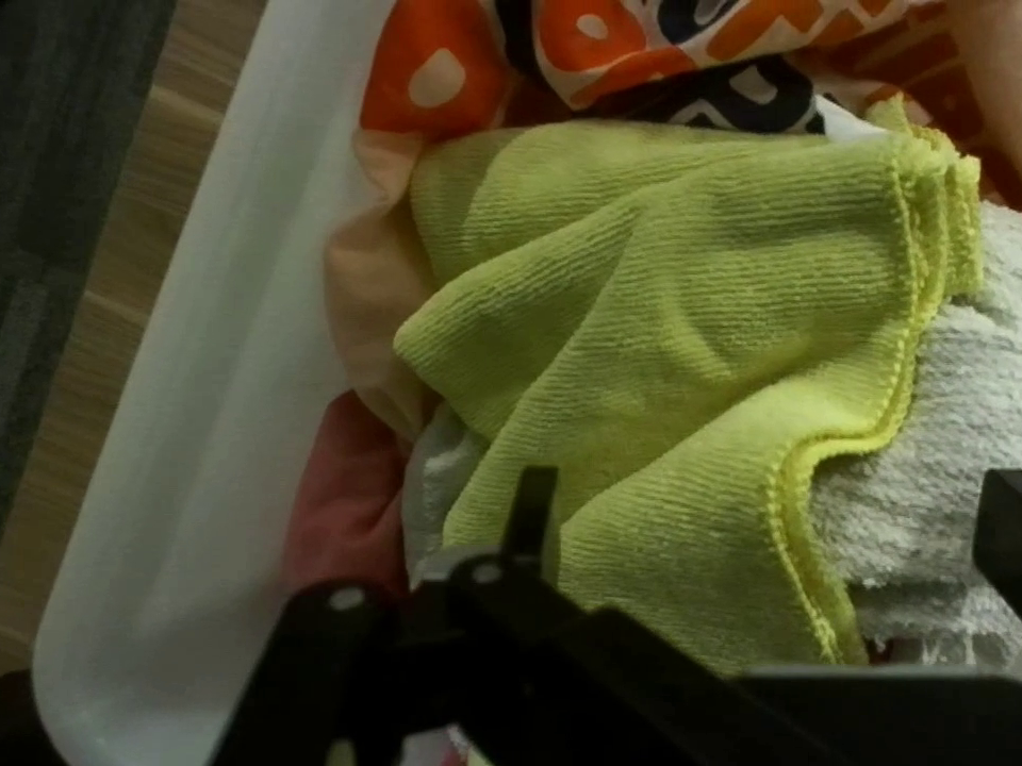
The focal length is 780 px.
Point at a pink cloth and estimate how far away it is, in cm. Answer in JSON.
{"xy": [344, 540], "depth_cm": 26.1}
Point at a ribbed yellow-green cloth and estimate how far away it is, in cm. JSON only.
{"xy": [698, 278], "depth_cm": 18.9}
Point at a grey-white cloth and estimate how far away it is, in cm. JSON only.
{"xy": [1001, 386], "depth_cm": 16.7}
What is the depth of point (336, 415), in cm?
26.8
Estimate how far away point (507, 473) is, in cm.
21.5
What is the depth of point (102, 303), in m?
0.595
